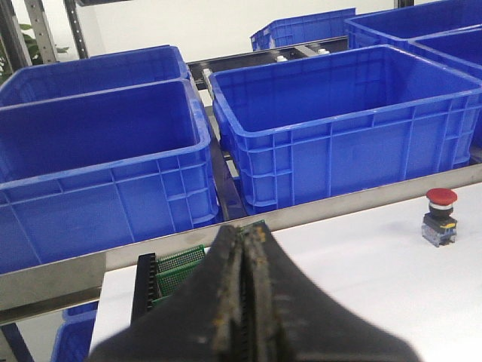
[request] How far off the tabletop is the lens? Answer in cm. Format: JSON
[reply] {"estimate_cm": 35.4}
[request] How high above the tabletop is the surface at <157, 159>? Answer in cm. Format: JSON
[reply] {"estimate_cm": 17.0}
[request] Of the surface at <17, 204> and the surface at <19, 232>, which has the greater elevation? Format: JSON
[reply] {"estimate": "surface at <17, 204>"}
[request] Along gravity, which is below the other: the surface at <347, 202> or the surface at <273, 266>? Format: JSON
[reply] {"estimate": "surface at <347, 202>"}
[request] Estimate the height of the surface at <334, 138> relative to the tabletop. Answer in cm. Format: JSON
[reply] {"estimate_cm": 14.1}
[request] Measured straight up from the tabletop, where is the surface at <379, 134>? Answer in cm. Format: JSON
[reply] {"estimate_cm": 13.0}
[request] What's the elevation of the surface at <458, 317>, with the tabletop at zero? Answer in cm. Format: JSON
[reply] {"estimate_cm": 0.0}
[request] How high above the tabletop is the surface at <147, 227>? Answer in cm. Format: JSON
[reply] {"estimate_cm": 5.4}
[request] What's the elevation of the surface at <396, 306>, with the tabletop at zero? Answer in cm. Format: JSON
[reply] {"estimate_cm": 0.0}
